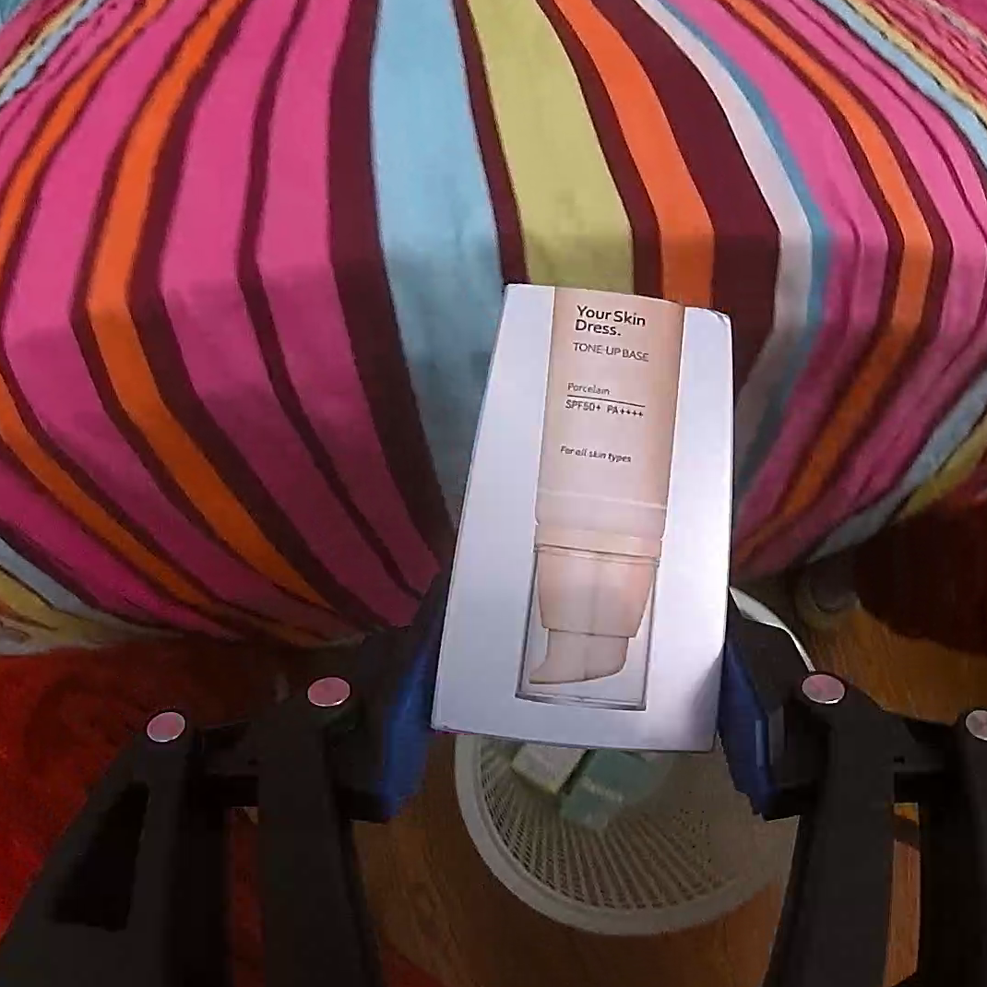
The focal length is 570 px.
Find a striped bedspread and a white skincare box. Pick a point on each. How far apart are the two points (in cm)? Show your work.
Striped bedspread: at (183, 264), depth ≈ 12.6 cm
White skincare box: at (587, 600), depth ≈ 8.9 cm
Difference across the image ≈ 13.6 cm
Depth difference = 12.6 − 8.9 = 3.7 cm
Distance = √(difference across the image² + depth difference²) = √(13.6² + 3.7²) = 14.1 cm
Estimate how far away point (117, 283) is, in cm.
12.1
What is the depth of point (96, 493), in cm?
15.9
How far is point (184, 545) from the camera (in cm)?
19.8
